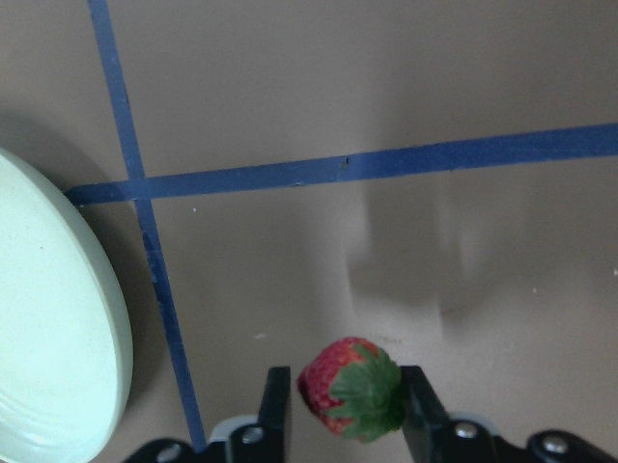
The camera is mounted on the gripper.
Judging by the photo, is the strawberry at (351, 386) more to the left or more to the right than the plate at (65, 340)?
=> right
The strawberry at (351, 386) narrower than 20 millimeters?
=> no
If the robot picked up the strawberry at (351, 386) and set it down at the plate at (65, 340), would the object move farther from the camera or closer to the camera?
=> farther
